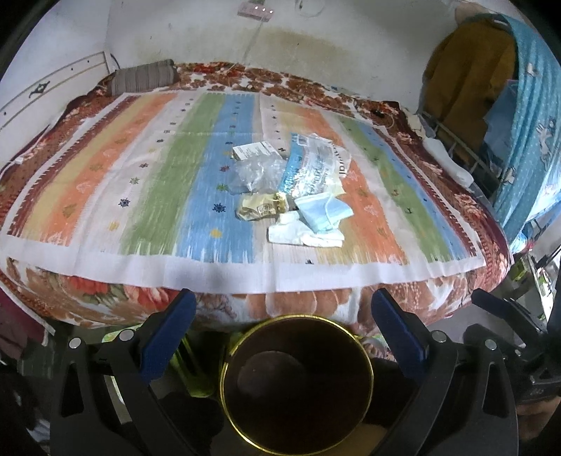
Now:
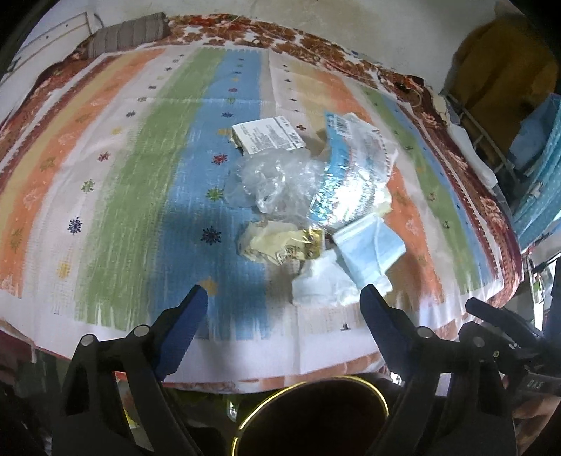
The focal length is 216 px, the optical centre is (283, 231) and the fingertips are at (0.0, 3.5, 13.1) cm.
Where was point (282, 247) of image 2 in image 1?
[260, 204]
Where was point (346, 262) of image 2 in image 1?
[304, 216]
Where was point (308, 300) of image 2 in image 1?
[279, 238]
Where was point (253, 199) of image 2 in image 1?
[245, 183]
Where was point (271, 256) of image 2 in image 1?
[254, 210]
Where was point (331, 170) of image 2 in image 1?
[290, 162]
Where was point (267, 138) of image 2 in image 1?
[255, 154]
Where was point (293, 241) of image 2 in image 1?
[267, 200]
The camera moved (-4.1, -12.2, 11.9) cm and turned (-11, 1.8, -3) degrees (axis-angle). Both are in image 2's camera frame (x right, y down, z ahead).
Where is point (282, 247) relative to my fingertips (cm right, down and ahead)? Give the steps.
Same point in image 1: (260, 204)
Lens distortion: small
With the camera's turn undone = (260, 204) rotated by (11, -1.8, 3) degrees = (255, 159)
Parallax in y = 159 - 247 = -88 px
Pixels from centre = 159 - 231 = -72 px
Depth = (focal length * move down - pixels from centre * move ahead) / parallax = (216 * (-12.2) - (-72) * 11.9) / (-88) = (-2635.2 - (-856.8)) / (-88) = -1778.4 / (-88) = 20.2 cm
Right of the camera = (x - centre x) * depth / focal length = (282 - 283) * 20.2 / 216 = -0.1 cm
Down from the camera = (y - centre y) * depth / focal length = (247 - 231) * 20.2 / 216 = 1.5 cm
From the fingertips = (right, down, depth) - fingertips = (-0.1, 1.5, 20.2) - (0.0, 3.5, 13.1) = (-0.1, -2.0, 7.1) cm
Between the fingers? no
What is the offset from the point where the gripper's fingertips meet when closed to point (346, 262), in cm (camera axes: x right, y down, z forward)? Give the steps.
Same point in image 1: (304, 216)
Lens distortion: small
With the camera's turn undone = (304, 216) rotated by (11, -1.8, 3) degrees = (300, 174)
Parallax in y = 174 - 262 = -88 px
Pixels from centre = 174 - 231 = -57 px
Depth = (focal length * move down - pixels from centre * move ahead) / parallax = (216 * (-12.2) - (-57) * 11.9) / (-88) = (-2635.2 - (-678.3)) / (-88) = -1956.9 / (-88) = 22.2 cm
Right of the camera ~ 6.7 cm
Down from the camera ~ 3.2 cm
From the fingertips = (right, down, depth) - fingertips = (6.7, 3.2, 22.2) - (0.0, 3.5, 13.1) = (6.7, -0.3, 9.1) cm
Between the fingers? no
